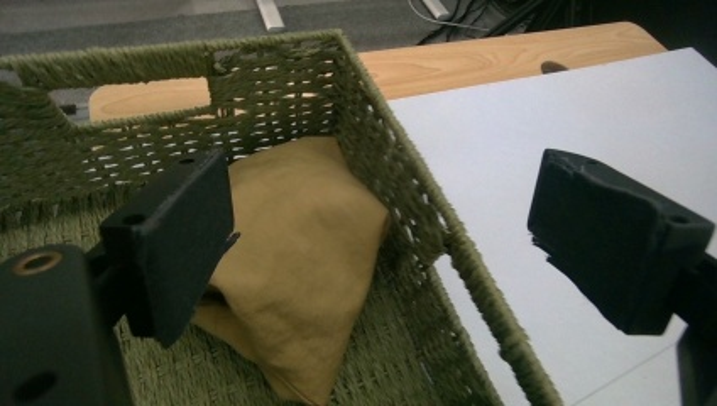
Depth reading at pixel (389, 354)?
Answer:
approximately 24.2 centimetres
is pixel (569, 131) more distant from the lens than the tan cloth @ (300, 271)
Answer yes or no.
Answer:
yes
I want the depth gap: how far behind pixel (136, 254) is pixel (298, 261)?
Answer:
approximately 11.5 centimetres
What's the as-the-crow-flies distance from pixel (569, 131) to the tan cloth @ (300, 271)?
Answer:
approximately 35.8 centimetres
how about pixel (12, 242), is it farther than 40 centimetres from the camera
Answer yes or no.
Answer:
no
